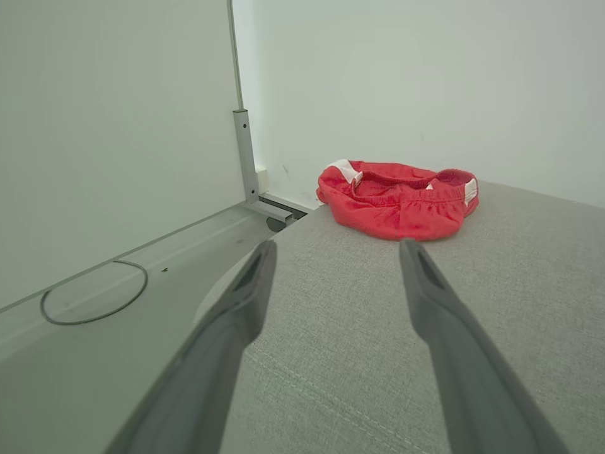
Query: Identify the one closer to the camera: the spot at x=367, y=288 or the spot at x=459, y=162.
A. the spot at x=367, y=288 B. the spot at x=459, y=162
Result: A
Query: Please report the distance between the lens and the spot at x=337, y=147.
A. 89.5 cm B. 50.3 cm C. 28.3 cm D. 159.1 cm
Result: A
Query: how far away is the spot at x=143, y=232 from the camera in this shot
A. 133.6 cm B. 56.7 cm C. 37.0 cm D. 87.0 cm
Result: D
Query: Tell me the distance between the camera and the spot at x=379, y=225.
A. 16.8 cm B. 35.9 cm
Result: B
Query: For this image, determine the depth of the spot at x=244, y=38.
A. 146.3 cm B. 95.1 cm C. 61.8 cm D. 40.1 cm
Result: B
